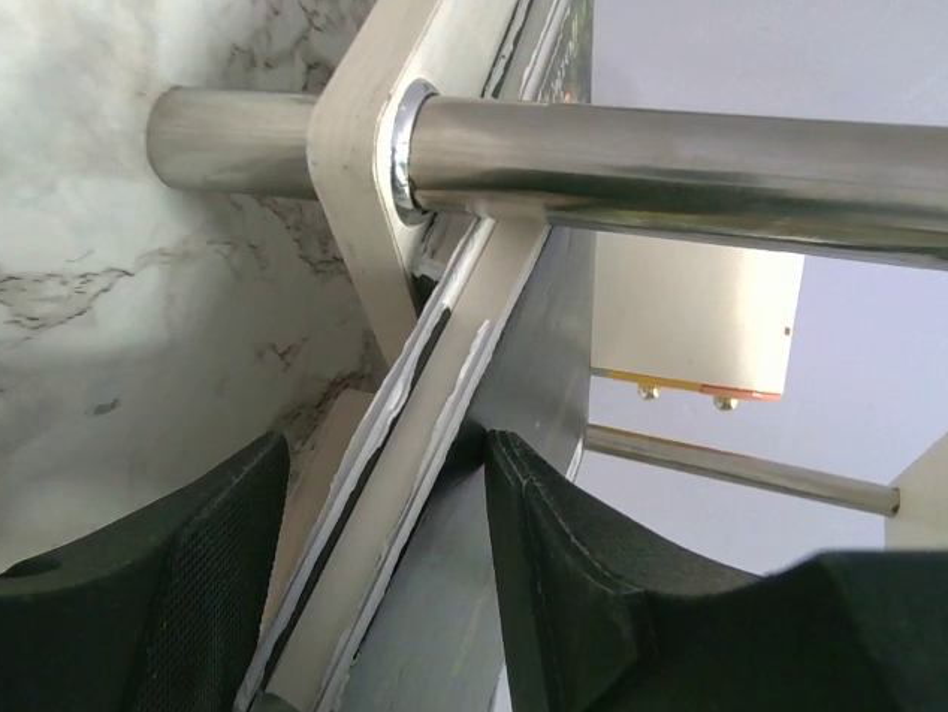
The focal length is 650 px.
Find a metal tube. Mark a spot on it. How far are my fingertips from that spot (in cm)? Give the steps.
Where the fingertips would meet: pixel (383, 443), depth ≈ 14.9 cm
Metal tube: pixel (914, 196), depth ≈ 10.8 cm
Ahead = object depth - fingertip depth = 10.8 - 14.9 = -4.1 cm
Right of the fingertips ≈ 9.1 cm
Down from the fingertips ≈ -4.7 cm
Straight-line distance = sqrt(ahead^2 + right^2 + down^2) = sqrt((-4.1)^2 + 9.1^2 + (-4.7)^2) = 11.0 cm
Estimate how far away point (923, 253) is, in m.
0.115
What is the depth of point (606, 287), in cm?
58.5
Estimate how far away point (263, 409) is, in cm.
22.8
